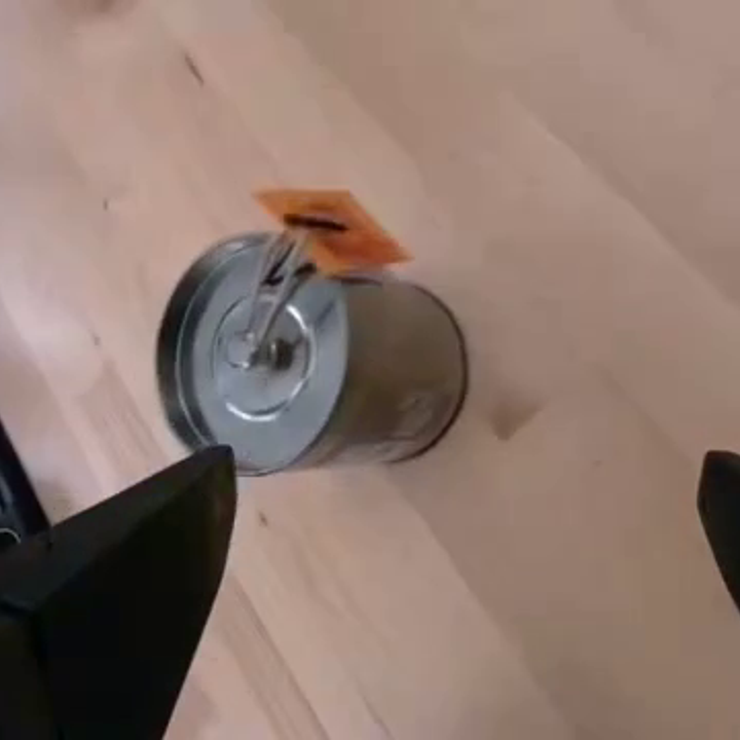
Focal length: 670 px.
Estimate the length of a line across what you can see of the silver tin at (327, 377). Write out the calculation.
Actual size ≈ 11.3 cm
Endpoints: (164, 324), (453, 418)
Apparent size = sqrt((453 - 164)^2 + (418 - 324)^2) = 304 px
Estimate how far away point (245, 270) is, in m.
0.21
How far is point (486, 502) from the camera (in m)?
0.26
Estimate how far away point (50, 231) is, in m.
0.39
